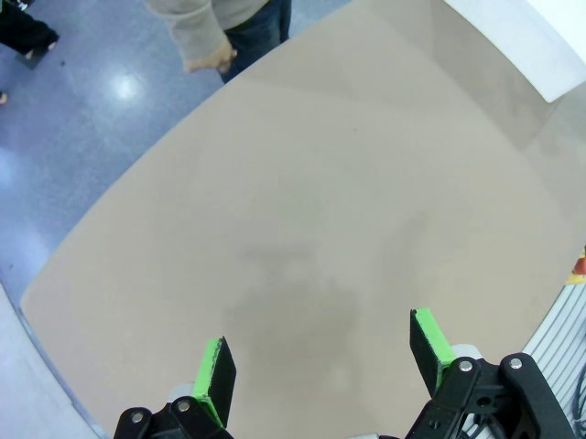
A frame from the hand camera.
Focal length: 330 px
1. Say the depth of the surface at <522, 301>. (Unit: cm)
42.1
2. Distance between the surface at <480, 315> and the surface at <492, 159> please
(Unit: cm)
23.8
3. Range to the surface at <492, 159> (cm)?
44.7
